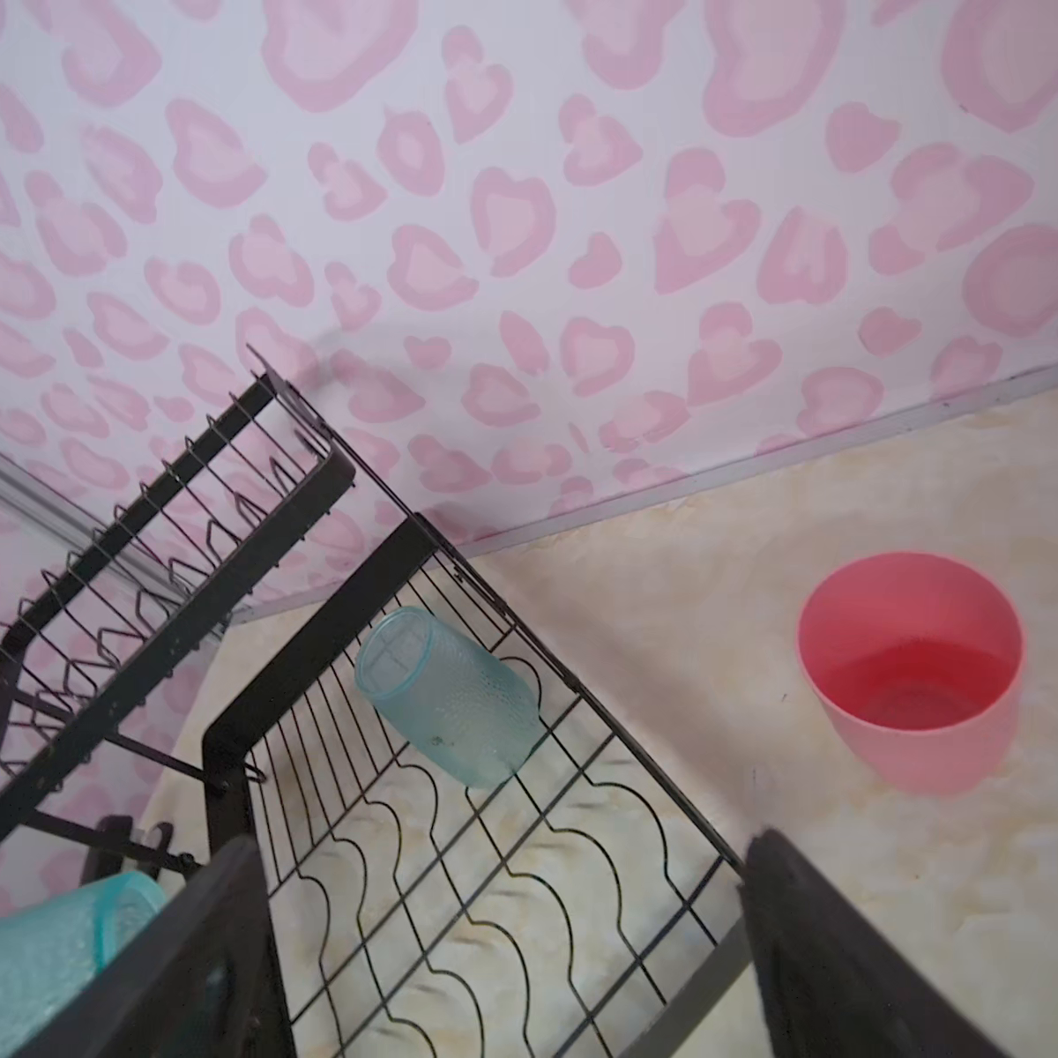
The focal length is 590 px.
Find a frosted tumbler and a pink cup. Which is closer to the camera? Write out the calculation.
Frosted tumbler: pixel (445, 692), depth: about 34.7 cm
Pink cup: pixel (910, 637), depth: about 29.2 cm
Depths: 29.2 < 34.7
Closer to the camera: pink cup
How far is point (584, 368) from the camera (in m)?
0.460
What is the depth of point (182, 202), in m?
0.417
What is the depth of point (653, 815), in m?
0.334
